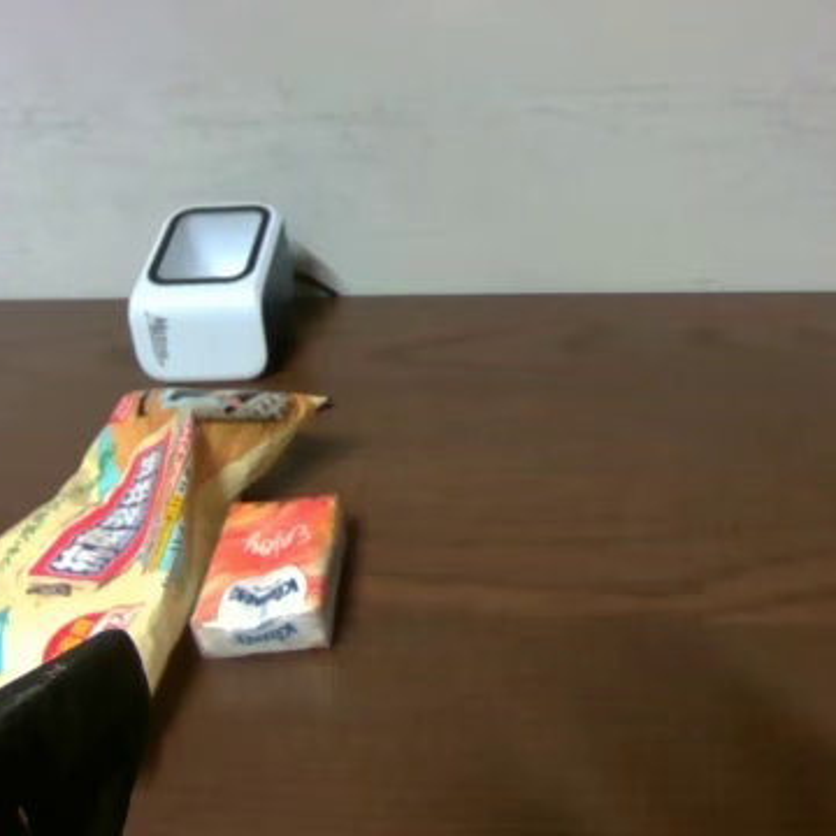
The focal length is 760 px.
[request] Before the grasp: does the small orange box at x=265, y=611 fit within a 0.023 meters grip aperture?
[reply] no
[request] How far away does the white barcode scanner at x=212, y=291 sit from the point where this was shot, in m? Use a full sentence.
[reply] The white barcode scanner at x=212, y=291 has a depth from the camera of 0.476 meters.
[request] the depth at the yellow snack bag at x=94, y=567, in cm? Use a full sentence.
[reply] The yellow snack bag at x=94, y=567 is at a depth of 30.1 centimeters.
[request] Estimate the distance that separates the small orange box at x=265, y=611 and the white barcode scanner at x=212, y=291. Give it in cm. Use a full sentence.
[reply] The direct distance between the small orange box at x=265, y=611 and the white barcode scanner at x=212, y=291 works out to 26.1 centimeters.
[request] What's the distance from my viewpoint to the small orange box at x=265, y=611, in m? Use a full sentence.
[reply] Looking through the camera, the small orange box at x=265, y=611 is about 0.289 meters away.
